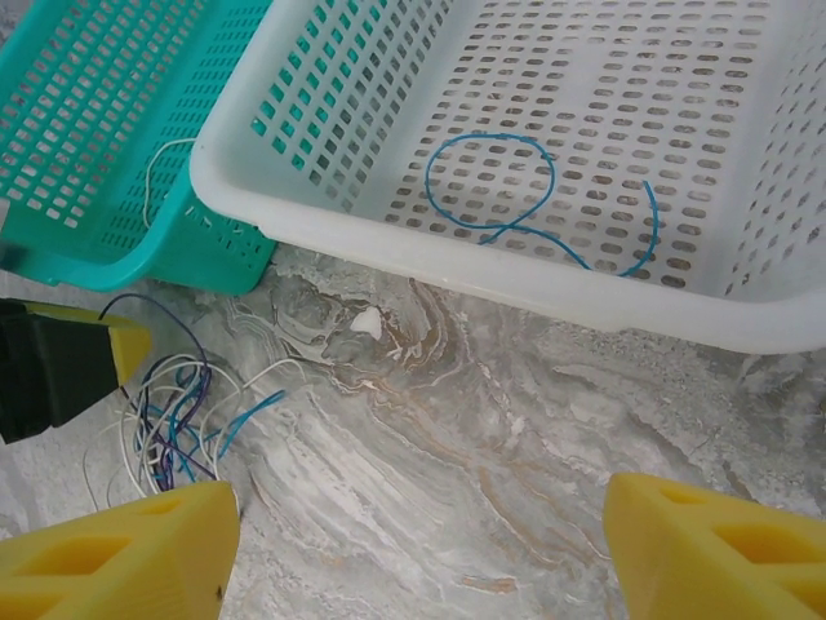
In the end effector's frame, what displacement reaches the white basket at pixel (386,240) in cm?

Left by 1.1 cm, up by 1.8 cm, forward by 10.1 cm.

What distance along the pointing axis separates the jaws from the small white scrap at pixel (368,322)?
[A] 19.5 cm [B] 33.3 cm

A

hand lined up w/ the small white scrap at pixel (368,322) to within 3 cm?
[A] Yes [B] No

B

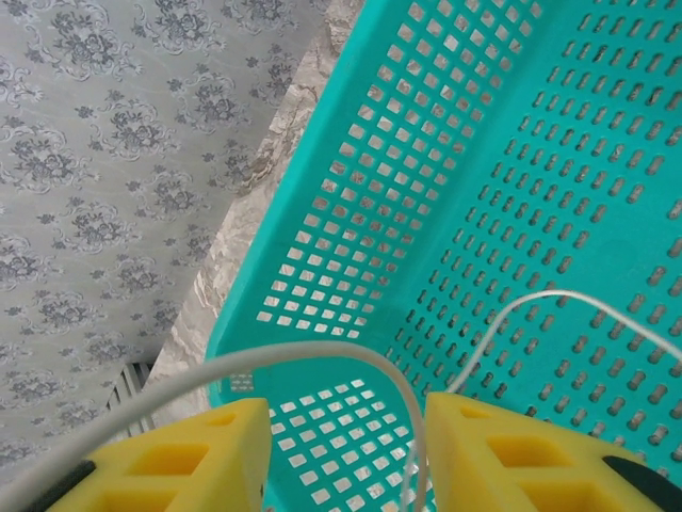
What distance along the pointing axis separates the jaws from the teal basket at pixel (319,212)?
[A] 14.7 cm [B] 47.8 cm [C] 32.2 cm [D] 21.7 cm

A

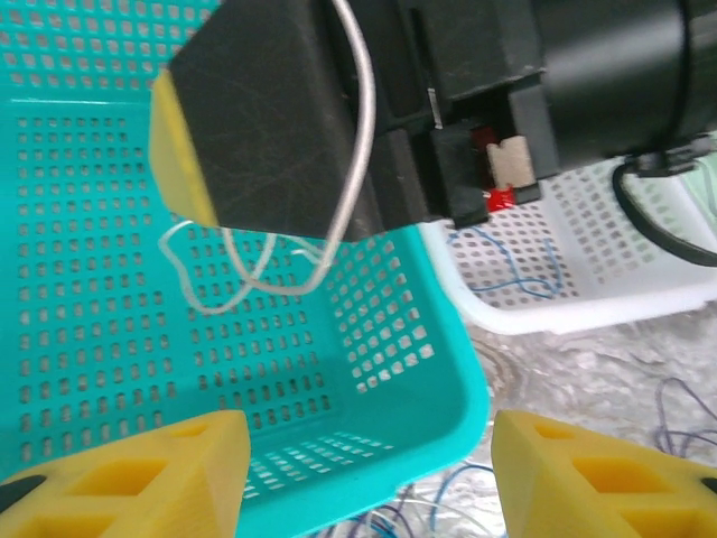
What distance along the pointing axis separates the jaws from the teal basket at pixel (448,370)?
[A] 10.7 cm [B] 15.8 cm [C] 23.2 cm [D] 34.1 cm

A

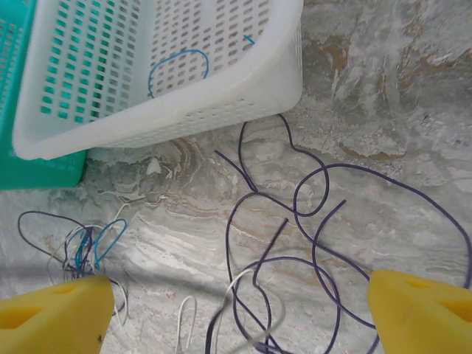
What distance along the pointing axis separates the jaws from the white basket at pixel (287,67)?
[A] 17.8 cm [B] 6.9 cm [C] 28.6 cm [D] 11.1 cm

D

